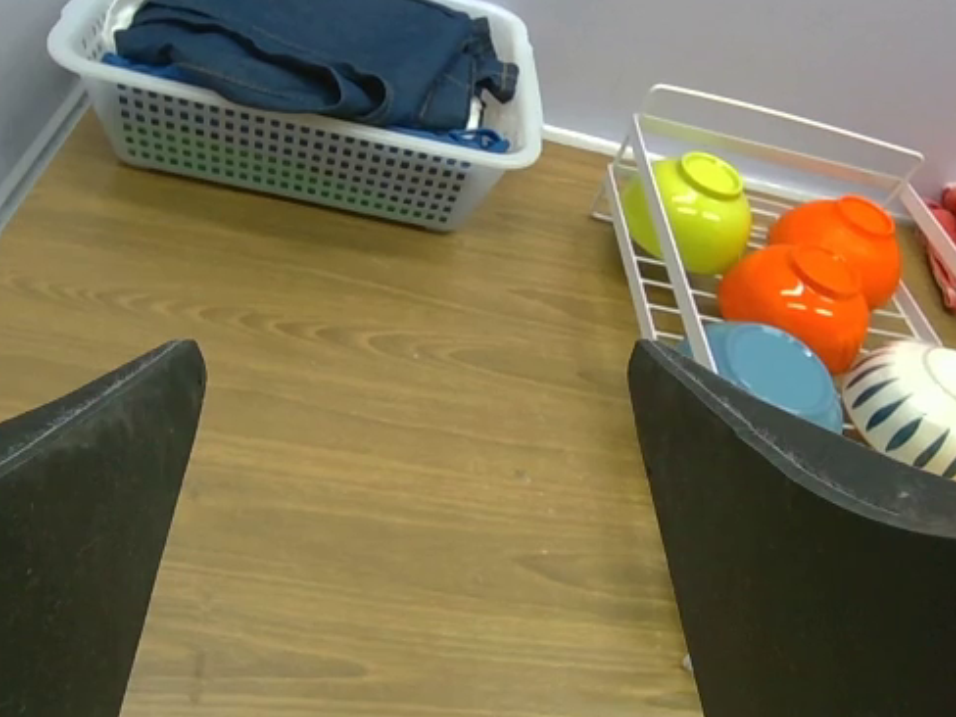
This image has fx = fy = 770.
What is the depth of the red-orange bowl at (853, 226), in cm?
59.6
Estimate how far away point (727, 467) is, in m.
0.10
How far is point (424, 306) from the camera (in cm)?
56.2
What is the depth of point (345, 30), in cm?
59.6
